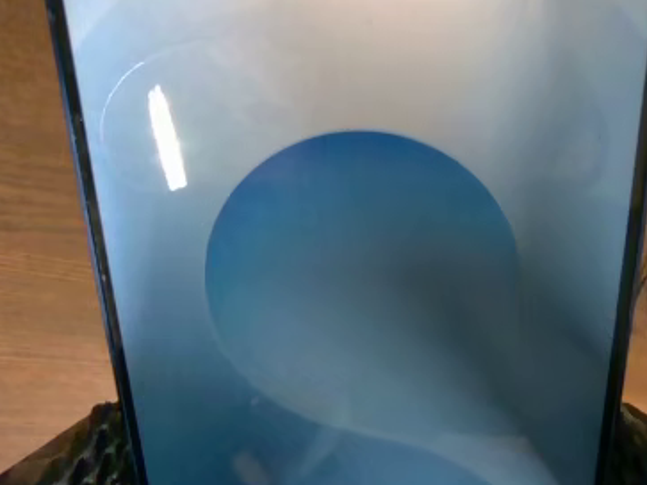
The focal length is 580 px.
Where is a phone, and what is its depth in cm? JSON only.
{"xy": [362, 79], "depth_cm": 7.1}
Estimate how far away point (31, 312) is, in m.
0.273
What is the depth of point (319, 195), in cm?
7.5
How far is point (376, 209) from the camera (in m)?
0.076
